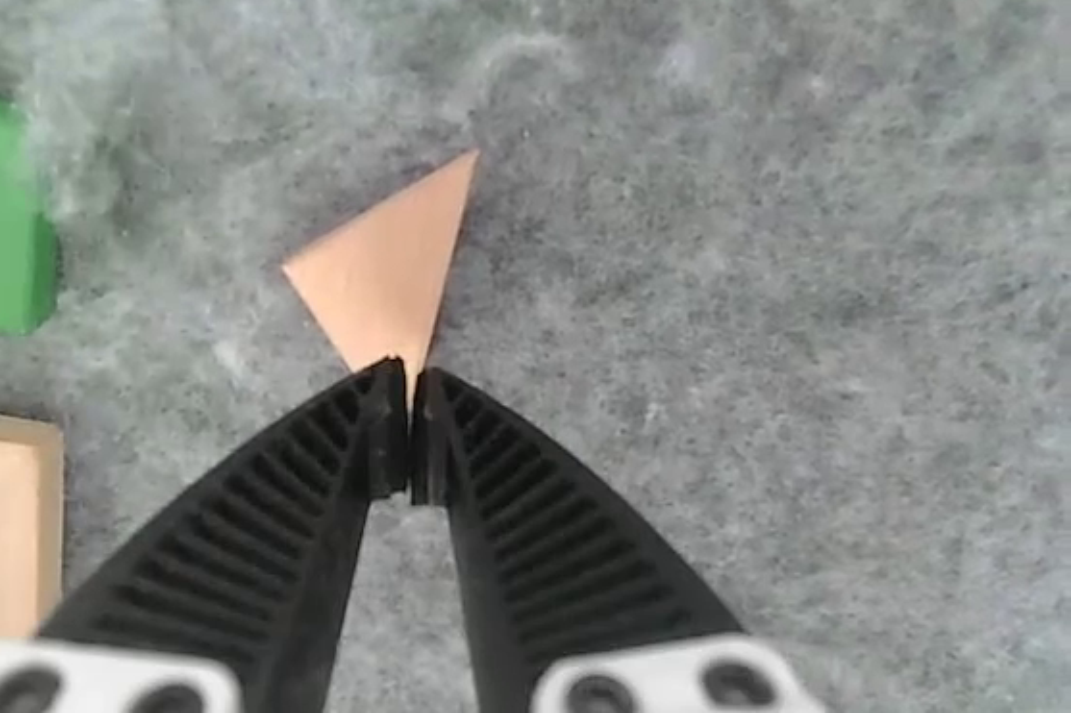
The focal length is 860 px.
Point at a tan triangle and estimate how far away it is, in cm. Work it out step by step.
Position in the image: (372, 279)
Opposite edges: (313, 242), (445, 276)
Size in pixels = √((445 - 313)² + (276 - 242)²) = 136 px
True size ≈ 2.1 cm
Distance = focal length · true size / size in pixels = 860 · 2.1 / 136 = 13.3 cm
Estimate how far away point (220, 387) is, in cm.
14.7
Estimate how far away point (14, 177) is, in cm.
12.9
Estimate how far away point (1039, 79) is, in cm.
12.9
